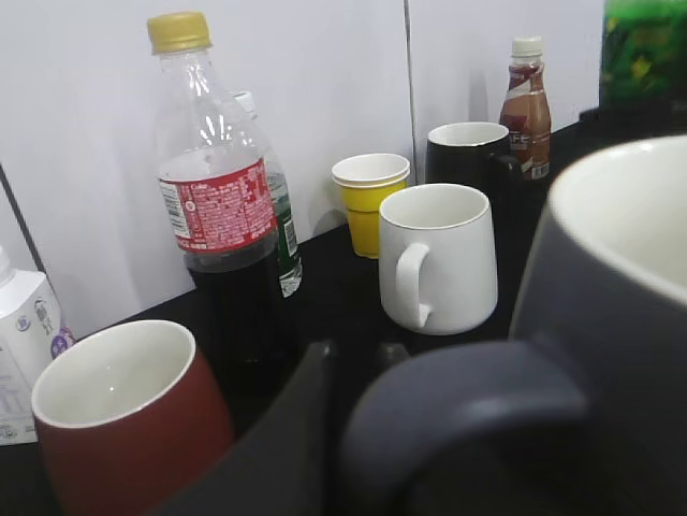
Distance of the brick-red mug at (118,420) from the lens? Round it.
0.23 meters
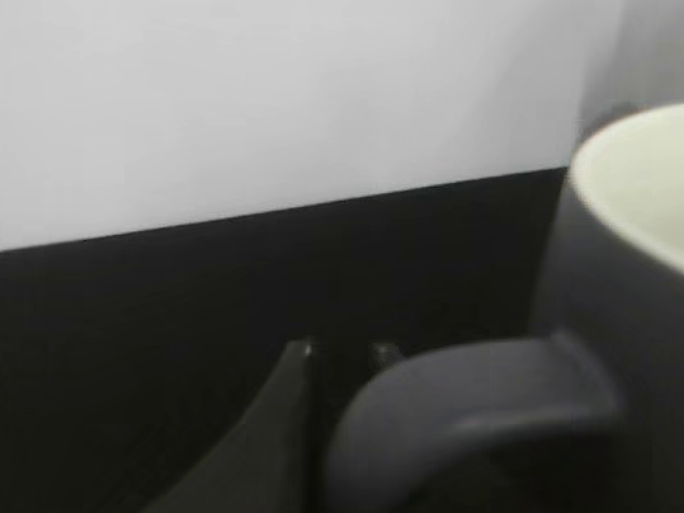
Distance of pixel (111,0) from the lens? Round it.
0.34 meters
